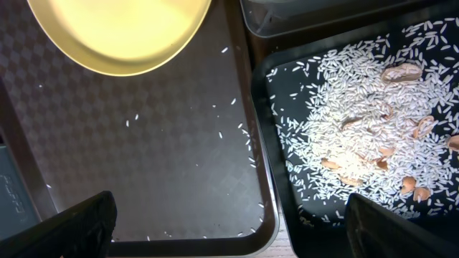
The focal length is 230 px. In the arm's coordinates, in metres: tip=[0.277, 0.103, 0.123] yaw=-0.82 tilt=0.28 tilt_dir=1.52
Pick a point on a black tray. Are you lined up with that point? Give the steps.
Black tray: at (320, 242)
Spot straight below the gripper: (255, 133)
Gap right in the picture ≈ 0.067 m
Gap up in the picture ≈ -0.105 m
Picture right, in the arm's axes = (cos(yaw), sin(yaw)) = (cos(-0.82), sin(-0.82)) = (0.682, -0.731)
Picture up, in the arm's axes = (-sin(yaw), cos(yaw)) = (0.731, 0.682)
Move = gap right × picture right + gap up × picture up = 0.067 × (0.682, -0.731) + (-0.105) × (0.731, 0.682) = (-0.031, -0.121) m
Target = tip + move = (0.277, 0.103) + (-0.031, -0.121) = (0.246, -0.018) m
Distance to move = √((-0.031)² + (-0.121)²) = 0.125 m
Lined up (within 0.02 m)? 0.125 ≥ 0.02, so no
